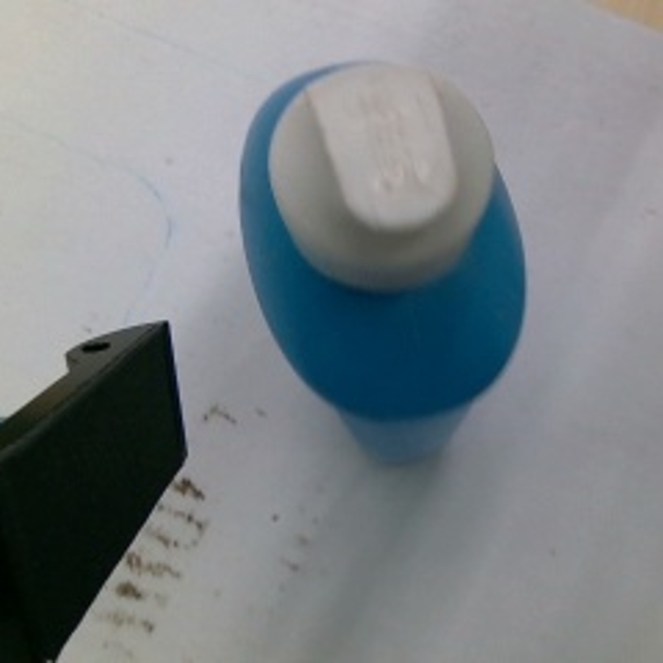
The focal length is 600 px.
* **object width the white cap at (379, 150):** 30 millimetres
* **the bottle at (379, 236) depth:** 76 millimetres
